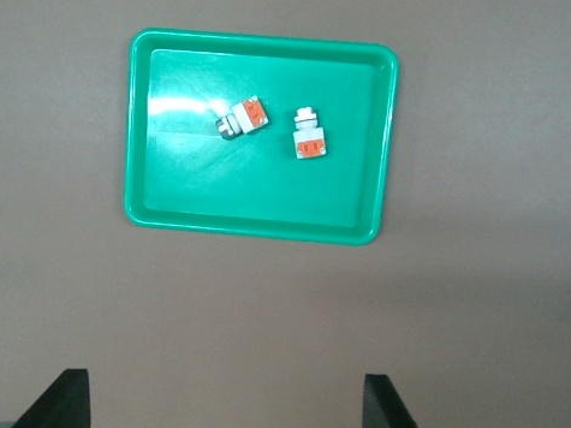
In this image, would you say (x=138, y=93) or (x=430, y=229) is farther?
(x=430, y=229)

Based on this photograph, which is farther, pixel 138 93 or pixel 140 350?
pixel 140 350

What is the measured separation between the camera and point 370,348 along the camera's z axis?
663 millimetres

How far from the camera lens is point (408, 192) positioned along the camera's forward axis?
2.080ft

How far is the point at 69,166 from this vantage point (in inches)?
24.39

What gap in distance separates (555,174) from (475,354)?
266 mm

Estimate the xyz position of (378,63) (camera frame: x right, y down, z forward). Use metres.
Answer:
(0.116, -0.191, 0.601)

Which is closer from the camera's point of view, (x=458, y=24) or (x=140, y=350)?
(x=458, y=24)

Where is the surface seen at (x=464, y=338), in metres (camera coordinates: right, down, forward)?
(0.250, 0.175, 0.663)

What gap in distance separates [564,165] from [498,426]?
37.9cm

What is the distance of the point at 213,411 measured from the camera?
67.1 cm

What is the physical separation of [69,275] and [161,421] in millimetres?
254

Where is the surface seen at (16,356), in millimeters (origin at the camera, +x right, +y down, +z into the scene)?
(-397, 210, 654)

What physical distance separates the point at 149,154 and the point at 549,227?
0.547 m

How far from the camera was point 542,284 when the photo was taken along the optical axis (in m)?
0.654

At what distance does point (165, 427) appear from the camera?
26.52 inches

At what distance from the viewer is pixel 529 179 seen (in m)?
0.634

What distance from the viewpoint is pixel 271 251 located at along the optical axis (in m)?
0.641

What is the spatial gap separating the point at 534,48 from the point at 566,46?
0.040 m

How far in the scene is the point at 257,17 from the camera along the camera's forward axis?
60.1cm

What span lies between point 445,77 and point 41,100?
533 mm
